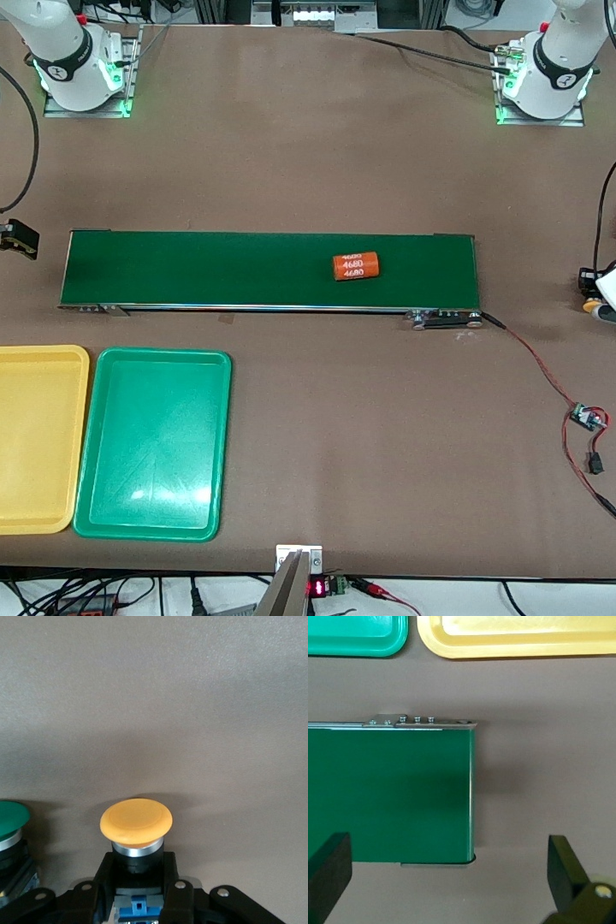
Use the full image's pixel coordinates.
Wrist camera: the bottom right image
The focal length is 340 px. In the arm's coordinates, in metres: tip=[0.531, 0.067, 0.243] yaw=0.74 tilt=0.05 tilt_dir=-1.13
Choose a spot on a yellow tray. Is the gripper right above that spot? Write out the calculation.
Yellow tray: at (542, 645)
Going straight down, the gripper lands at: (465, 750)
Gap right in the picture ~ 0.084 m
Gap up in the picture ~ 0.106 m
Picture right, in the arm's axes = (cos(yaw), sin(yaw)) = (cos(0.74), sin(0.74)) = (0.738, 0.674)
Picture up, in the arm's axes = (-sin(yaw), cos(yaw)) = (-0.674, 0.738)
Move = gap right * picture right + gap up * picture up = 0.084 * (0.738, 0.674) + 0.106 * (-0.674, 0.738) = (-0.009, 0.135) m
Goal = tip + move = (0.531, 0.067) + (-0.009, 0.135) = (0.522, 0.202) m
Length of the move = sqrt((-0.009)**2 + 0.135**2) = 0.135 m
Lined up (within 0.02 m)? 0.135 >= 0.02, so no
